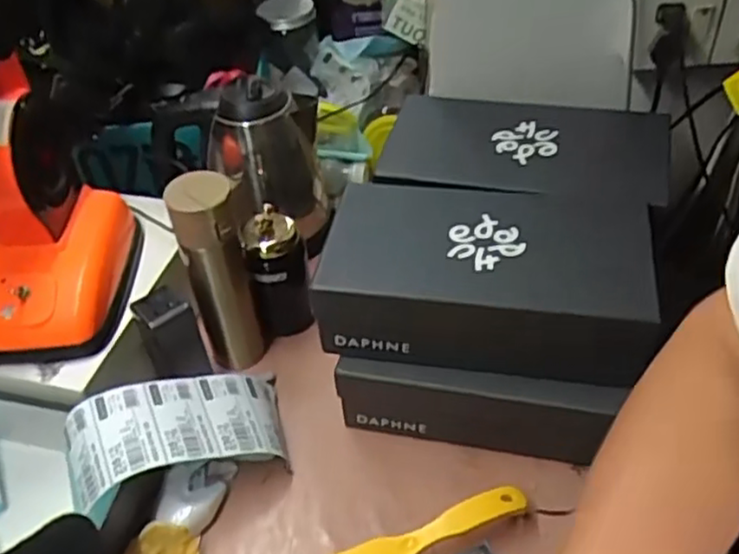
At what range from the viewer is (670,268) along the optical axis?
872 millimetres

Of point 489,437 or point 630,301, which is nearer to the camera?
point 630,301

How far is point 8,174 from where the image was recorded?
621mm

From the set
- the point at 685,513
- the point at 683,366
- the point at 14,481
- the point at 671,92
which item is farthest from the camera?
the point at 671,92

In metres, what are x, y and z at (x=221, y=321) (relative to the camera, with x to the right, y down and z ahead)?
(-0.163, 0.049, 0.755)

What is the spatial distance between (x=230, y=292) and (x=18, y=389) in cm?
22.9

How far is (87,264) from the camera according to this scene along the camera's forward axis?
0.698m

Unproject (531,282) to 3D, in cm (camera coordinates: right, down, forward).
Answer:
(14.1, 0.5, 61.0)

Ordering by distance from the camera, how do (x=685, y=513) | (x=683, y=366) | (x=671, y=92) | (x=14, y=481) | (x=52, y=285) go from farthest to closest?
(x=671, y=92), (x=14, y=481), (x=52, y=285), (x=683, y=366), (x=685, y=513)

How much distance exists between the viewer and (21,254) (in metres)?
0.668

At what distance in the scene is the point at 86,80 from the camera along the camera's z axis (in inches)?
35.54

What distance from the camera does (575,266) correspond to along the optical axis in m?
0.630

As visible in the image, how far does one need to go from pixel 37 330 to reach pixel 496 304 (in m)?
0.431

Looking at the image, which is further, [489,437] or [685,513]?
[489,437]

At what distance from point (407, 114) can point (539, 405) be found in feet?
1.133

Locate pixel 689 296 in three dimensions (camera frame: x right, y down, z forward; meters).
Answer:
(0.385, 0.024, 0.850)

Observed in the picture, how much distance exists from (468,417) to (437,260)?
16.3cm

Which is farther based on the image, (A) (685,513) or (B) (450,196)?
(B) (450,196)

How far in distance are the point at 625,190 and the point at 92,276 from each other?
54.3 centimetres

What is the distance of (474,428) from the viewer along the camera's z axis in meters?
0.689

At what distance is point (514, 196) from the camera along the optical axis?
70.0 cm

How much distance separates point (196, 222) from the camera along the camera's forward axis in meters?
0.643

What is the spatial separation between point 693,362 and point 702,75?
1.741 feet
